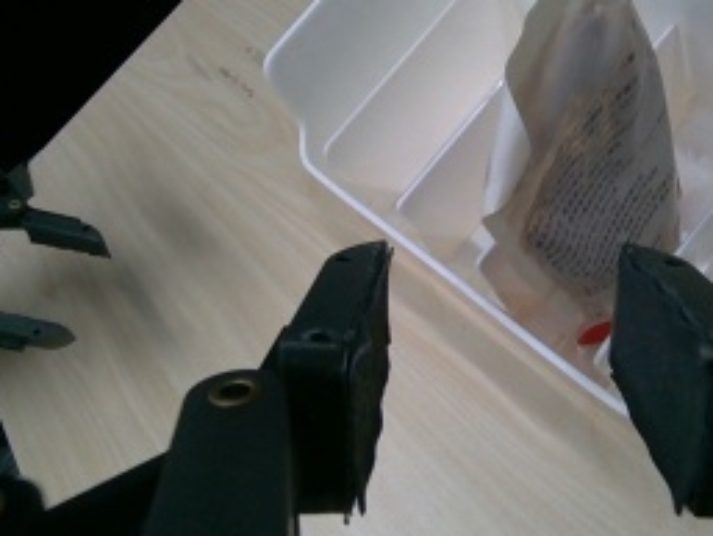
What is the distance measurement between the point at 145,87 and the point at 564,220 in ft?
1.389

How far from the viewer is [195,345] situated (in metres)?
0.365

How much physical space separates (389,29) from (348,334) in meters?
0.262

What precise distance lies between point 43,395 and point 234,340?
0.148m

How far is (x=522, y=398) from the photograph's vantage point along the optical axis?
0.835 feet

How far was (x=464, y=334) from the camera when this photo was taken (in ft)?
0.917

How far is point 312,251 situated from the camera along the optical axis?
347 millimetres

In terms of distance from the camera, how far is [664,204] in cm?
19.5

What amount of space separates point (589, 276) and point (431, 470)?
12.5 centimetres

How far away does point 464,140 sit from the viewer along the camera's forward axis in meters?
0.248

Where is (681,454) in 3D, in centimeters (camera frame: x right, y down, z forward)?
(4.1, 2.4, 7.2)

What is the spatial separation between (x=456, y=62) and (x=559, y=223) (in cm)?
16.3

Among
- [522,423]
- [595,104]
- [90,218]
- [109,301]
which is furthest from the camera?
[90,218]

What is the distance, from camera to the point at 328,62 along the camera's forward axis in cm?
29.4

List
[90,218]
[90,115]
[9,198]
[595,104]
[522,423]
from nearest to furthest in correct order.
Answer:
[595,104], [522,423], [9,198], [90,218], [90,115]

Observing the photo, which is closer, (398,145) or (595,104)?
(595,104)

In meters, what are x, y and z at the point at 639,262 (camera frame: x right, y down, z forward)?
(0.042, -0.001, 0.085)

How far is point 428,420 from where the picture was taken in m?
0.273

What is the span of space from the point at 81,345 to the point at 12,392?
0.191 ft

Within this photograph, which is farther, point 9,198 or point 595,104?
point 9,198

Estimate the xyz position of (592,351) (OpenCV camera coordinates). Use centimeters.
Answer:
(9.3, 3.3, 23.0)

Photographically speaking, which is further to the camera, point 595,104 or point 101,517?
point 595,104

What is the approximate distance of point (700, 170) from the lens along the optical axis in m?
0.247
